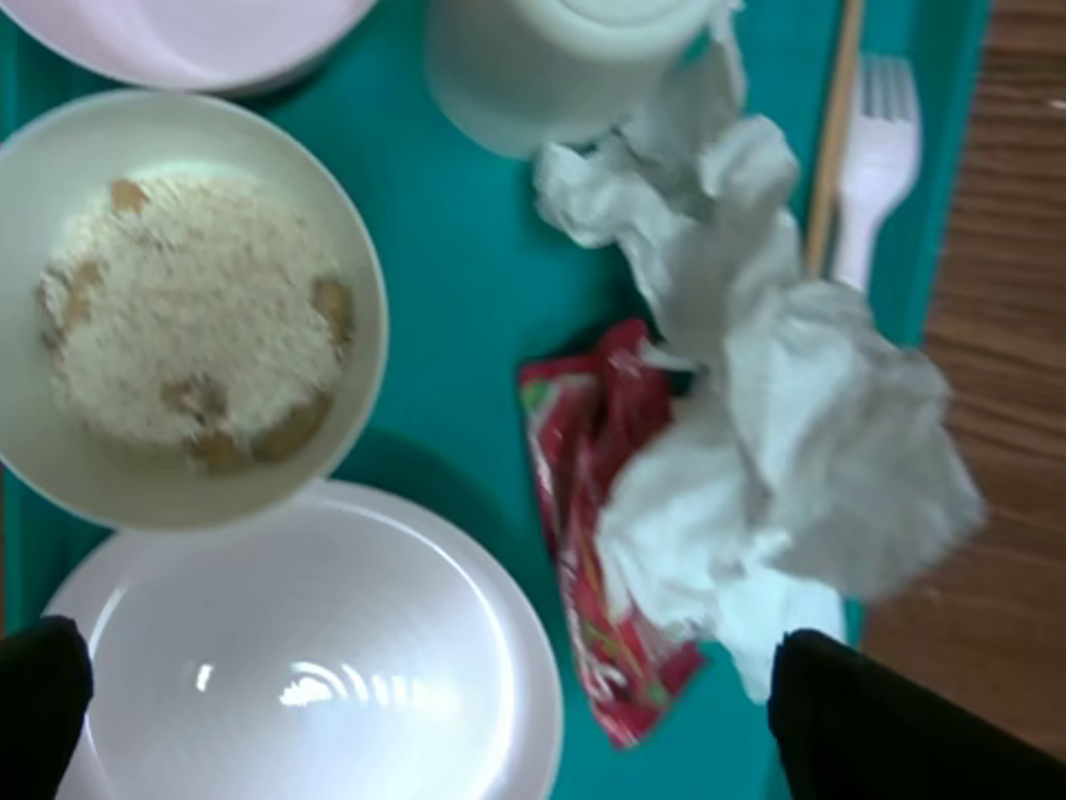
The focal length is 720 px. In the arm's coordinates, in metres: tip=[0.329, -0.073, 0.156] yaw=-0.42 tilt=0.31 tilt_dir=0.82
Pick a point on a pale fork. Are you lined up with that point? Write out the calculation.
Pale fork: pixel (882, 145)
Spot straight below the gripper: (384, 424)
Gap right in the picture ≈ 0.164 m
Gap up in the picture ≈ 0.095 m
Picture right, in the arm's axes = (cos(yaw), sin(yaw)) = (cos(-0.42), sin(-0.42)) = (0.913, -0.408)
Picture up, in the arm's axes = (-sin(yaw), cos(yaw)) = (0.408, 0.913)
Move = gap right * picture right + gap up * picture up = 0.164 * (0.913, -0.408) + 0.095 * (0.408, 0.913) = (0.188, 0.020) m
Goal = tip + move = (0.329, -0.073) + (0.188, 0.020) = (0.517, -0.053) m
Distance to move = sqrt(0.188^2 + 0.020^2) = 0.189 m
Lined up (within 0.02 m)? 0.189 >= 0.02, so no
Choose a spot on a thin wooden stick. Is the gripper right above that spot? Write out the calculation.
Thin wooden stick: pixel (822, 174)
Spot straight below the gripper: (384, 424)
Gap right in the picture ≈ 0.147 m
Gap up in the picture ≈ 0.086 m
Picture right, in the arm's axes = (cos(yaw), sin(yaw)) = (cos(-0.42), sin(-0.42)) = (0.913, -0.408)
Picture up, in the arm's axes = (-sin(yaw), cos(yaw)) = (0.408, 0.913)
Move = gap right * picture right + gap up * picture up = 0.147 * (0.913, -0.408) + 0.086 * (0.408, 0.913) = (0.169, 0.019) m
Goal = tip + move = (0.329, -0.073) + (0.169, 0.019) = (0.498, -0.054) m
Distance to move = sqrt(0.169^2 + 0.019^2) = 0.170 m
Lined up (within 0.02 m)? 0.170 >= 0.02, so no
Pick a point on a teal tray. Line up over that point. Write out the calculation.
Teal tray: pixel (478, 258)
Spot straight below the gripper: (384, 424)
Gap right in the picture ≈ 0.032 m
Gap up in the picture ≈ 0.057 m
Picture right, in the arm's axes = (cos(yaw), sin(yaw)) = (cos(-0.42), sin(-0.42)) = (0.913, -0.408)
Picture up, in the arm's axes = (-sin(yaw), cos(yaw)) = (0.408, 0.913)
Move = gap right * picture right + gap up * picture up = 0.032 * (0.913, -0.408) + 0.057 * (0.408, 0.913) = (0.052, 0.039) m
Goal = tip + move = (0.329, -0.073) + (0.052, 0.039) = (0.381, -0.034) m
Distance to move = sqrt(0.052^2 + 0.039^2) = 0.065 m
Already lined up (within 0.02 m)? 0.065 >= 0.02, so no
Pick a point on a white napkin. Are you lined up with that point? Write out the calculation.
White napkin: pixel (798, 498)
Spot straight below the gripper: (384, 424)
Gap right in the picture ≈ 0.108 m
Gap up in the picture ≈ -0.007 m
Picture right, in the arm's axes = (cos(yaw), sin(yaw)) = (cos(-0.42), sin(-0.42)) = (0.913, -0.408)
Picture up, in the arm's axes = (-sin(yaw), cos(yaw)) = (0.408, 0.913)
Move = gap right * picture right + gap up * picture up = 0.108 * (0.913, -0.408) + (-0.007) * (0.408, 0.913) = (0.096, -0.050) m
Goal = tip + move = (0.329, -0.073) + (0.096, -0.050) = (0.425, -0.123) m
Distance to move = sqrt(0.096^2 + (-0.050)^2) = 0.108 m
Lined up (within 0.02 m)? 0.108 >= 0.02, so no
